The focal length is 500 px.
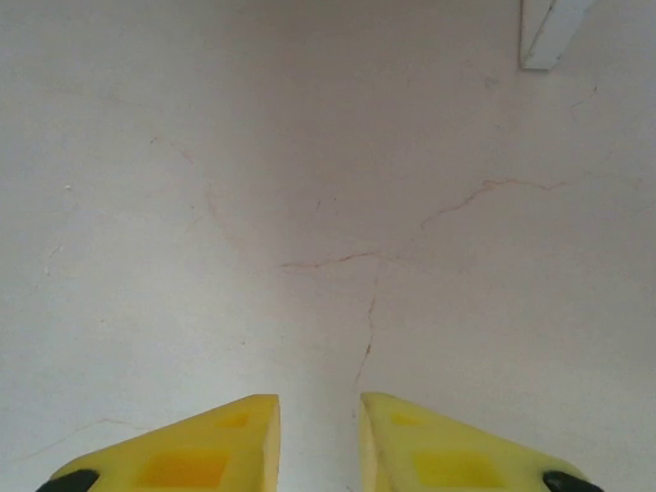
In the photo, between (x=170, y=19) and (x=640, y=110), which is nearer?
(x=640, y=110)

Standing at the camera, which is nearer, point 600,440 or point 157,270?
point 600,440

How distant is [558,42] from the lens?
0.174 metres

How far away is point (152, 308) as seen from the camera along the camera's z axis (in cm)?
19.2

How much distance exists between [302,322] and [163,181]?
8.2 cm

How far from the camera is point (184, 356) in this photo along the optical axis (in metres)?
0.187

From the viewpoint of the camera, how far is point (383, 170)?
0.193m

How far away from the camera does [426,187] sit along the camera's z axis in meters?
0.190

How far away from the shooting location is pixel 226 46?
0.212 metres

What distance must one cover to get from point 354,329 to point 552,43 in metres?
0.123

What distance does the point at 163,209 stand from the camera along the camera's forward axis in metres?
0.200

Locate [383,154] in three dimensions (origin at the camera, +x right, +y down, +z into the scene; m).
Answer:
(0.022, -0.036, 0.195)

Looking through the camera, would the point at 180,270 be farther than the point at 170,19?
No

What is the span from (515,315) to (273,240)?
9.3 cm

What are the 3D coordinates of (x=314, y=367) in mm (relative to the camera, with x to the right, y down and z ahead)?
(-5, 44, 181)

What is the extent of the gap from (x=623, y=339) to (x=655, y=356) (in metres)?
0.011

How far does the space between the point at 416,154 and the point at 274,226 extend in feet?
0.202

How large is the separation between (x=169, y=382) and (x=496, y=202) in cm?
14.0

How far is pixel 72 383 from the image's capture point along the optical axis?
0.189m

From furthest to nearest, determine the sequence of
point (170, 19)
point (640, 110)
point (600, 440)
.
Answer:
point (170, 19)
point (640, 110)
point (600, 440)

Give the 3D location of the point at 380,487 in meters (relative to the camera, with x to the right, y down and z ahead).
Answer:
(0.007, 0.033, 0.069)

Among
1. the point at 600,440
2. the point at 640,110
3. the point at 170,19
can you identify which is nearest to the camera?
the point at 600,440

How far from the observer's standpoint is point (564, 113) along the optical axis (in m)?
0.190
